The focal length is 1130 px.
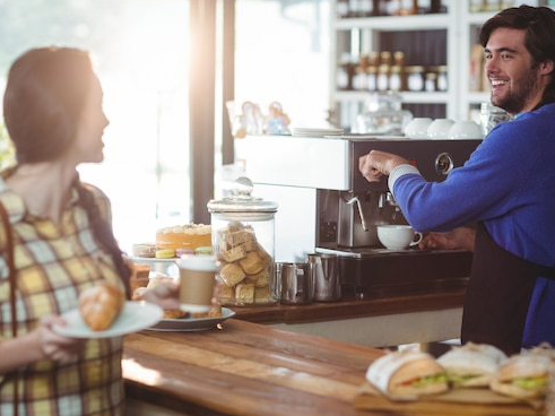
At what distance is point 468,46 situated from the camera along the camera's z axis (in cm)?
646

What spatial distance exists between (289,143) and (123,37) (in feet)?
13.9

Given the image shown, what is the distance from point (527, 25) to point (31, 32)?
5241mm

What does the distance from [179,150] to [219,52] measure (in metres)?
1.37

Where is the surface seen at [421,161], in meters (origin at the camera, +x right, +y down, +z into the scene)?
(0.47, -0.15, 3.72)

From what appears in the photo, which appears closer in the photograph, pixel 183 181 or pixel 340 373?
pixel 340 373

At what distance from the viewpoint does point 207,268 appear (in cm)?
214

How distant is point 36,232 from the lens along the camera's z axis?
6.59 ft

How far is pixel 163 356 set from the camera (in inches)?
103

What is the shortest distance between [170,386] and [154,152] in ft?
19.1

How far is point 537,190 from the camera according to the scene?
2861mm

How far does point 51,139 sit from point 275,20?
21.2 ft

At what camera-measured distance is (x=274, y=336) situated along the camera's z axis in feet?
9.31

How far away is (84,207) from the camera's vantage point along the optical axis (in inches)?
82.5

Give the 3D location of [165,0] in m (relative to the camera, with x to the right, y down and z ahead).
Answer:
(-0.77, -1.43, 7.79)

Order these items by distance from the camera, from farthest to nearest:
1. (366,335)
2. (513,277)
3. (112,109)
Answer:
(112,109), (366,335), (513,277)

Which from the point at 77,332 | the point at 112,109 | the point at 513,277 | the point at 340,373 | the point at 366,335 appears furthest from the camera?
the point at 112,109

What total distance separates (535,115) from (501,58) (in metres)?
0.22

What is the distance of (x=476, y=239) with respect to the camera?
3.02 metres

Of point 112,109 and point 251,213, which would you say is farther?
point 112,109

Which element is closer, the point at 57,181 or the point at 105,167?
the point at 57,181

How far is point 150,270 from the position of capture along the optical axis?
3.74 m

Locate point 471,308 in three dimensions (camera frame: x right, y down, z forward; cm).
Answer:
(53, 27, 307)
